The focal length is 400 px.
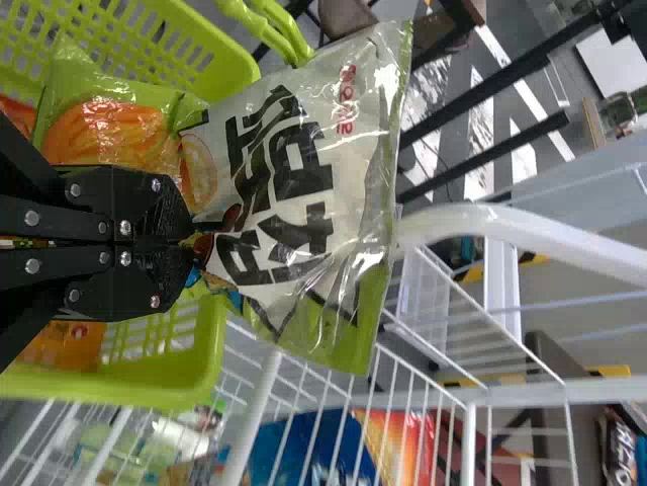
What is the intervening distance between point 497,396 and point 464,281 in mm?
1747

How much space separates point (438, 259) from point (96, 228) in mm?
2117

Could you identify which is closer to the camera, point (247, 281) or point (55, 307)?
point (55, 307)

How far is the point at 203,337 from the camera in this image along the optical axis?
29.1 cm

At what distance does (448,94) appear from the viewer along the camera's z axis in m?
3.169

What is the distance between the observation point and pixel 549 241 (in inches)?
8.88

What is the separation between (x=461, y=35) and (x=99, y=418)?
1.122 metres

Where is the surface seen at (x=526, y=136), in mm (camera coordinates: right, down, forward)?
(820, -433, 1639)

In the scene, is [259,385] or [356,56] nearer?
[356,56]

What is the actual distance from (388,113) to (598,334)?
153.1 cm

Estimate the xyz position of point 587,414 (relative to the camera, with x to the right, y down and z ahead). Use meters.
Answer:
(0.717, 0.481, 1.089)

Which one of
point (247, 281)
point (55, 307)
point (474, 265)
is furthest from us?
point (474, 265)

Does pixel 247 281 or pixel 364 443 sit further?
pixel 364 443

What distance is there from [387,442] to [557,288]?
5.313ft

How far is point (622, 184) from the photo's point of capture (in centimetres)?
164.0

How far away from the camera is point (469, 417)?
1.358 feet

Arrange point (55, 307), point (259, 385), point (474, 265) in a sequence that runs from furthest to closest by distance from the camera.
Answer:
point (474, 265) > point (259, 385) > point (55, 307)

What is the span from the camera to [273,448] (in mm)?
395

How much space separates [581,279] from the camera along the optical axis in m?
1.624

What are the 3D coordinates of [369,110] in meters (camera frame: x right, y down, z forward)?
(0.019, -0.060, 0.183)

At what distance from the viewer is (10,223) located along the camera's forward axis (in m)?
0.091

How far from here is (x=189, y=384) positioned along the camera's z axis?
0.274m

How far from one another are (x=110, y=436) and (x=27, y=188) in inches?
17.10
